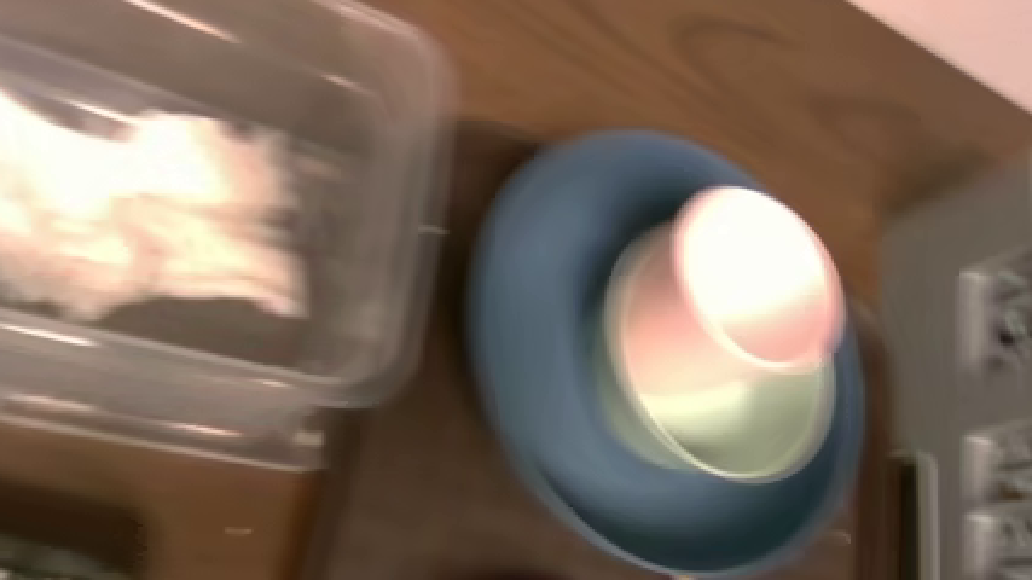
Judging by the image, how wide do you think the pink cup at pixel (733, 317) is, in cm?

8.6 cm

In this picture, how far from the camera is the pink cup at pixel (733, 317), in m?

0.319 m

